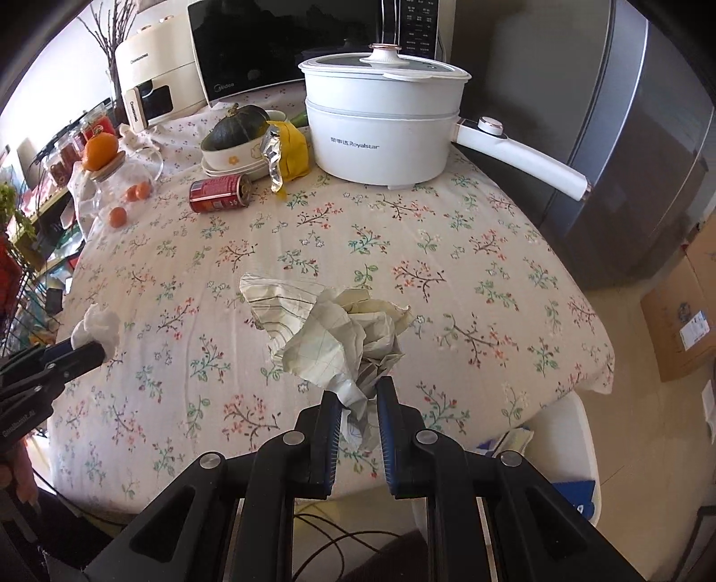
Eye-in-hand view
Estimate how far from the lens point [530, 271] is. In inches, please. approx. 11.3 inches
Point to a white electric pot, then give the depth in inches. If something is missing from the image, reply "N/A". [384, 125], 10.4 inches
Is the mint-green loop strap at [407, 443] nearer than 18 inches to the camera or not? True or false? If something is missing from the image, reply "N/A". N/A
